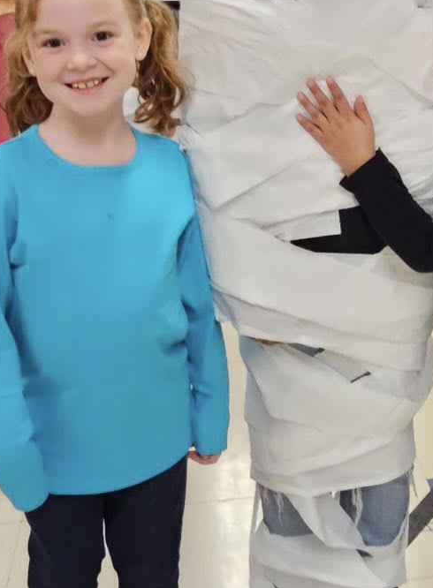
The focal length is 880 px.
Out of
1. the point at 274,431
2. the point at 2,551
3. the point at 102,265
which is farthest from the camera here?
the point at 2,551

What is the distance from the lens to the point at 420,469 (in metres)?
2.05

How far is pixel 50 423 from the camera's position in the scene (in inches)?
45.5

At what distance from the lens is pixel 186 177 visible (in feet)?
3.81

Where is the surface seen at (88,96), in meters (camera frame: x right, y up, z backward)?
(-0.15, 0.24, -1.05)

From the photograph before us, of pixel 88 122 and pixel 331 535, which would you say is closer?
pixel 88 122

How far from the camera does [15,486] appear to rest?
43.9 inches

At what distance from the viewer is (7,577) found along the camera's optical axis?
176 centimetres

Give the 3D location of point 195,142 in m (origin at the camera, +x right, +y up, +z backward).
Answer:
(-0.03, 0.21, -1.20)

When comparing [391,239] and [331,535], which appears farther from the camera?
[331,535]

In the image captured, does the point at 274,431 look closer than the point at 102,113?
No

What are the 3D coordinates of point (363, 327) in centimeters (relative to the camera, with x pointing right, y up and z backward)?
(20, -4, -121)

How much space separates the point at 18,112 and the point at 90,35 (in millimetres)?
191

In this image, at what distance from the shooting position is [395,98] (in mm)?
1128

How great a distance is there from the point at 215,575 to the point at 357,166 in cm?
98

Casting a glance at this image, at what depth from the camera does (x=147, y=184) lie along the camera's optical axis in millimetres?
1113

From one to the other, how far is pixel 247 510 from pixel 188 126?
1.00 m

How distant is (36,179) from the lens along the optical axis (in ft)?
3.48

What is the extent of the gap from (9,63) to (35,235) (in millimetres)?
253

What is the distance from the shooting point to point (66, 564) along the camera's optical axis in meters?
1.24

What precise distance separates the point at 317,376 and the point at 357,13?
0.50 metres

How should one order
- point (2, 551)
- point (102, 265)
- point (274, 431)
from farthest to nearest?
point (2, 551)
point (274, 431)
point (102, 265)

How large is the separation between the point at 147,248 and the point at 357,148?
0.97ft
